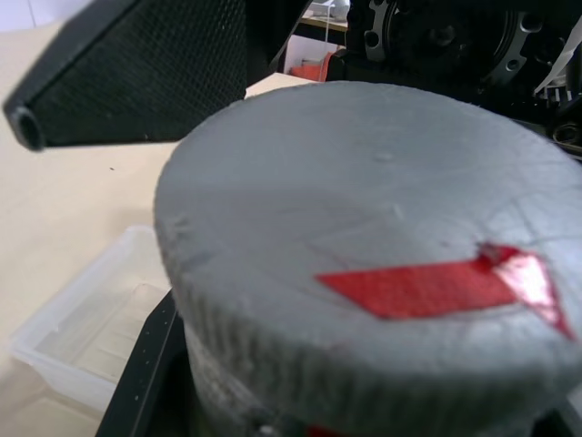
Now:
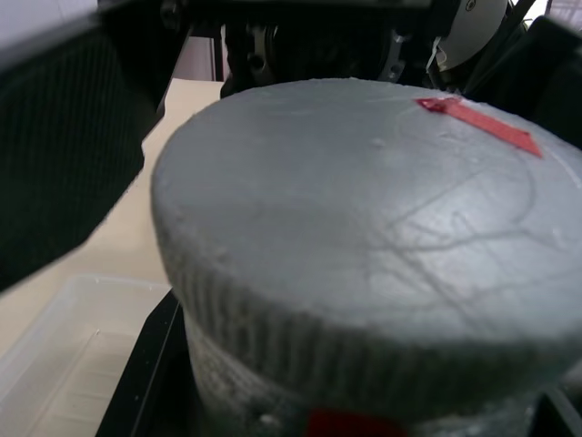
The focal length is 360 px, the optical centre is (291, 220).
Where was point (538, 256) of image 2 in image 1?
out of view
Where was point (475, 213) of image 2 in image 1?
out of view
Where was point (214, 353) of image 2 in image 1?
on the gripper
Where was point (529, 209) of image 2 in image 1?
out of view
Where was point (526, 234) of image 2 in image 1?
out of view
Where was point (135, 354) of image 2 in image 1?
on the gripper
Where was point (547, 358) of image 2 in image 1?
on the gripper
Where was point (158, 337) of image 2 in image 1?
on the gripper
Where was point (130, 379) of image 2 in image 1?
on the gripper
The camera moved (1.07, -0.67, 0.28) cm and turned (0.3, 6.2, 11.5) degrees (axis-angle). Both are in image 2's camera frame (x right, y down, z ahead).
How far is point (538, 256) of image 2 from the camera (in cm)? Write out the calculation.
Match in image 1: out of view, so can't triangulate
Estimated depth ≈ 4.9 cm
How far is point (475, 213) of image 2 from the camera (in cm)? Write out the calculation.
Match in image 1: out of view, so can't triangulate
Estimated depth ≈ 5.5 cm
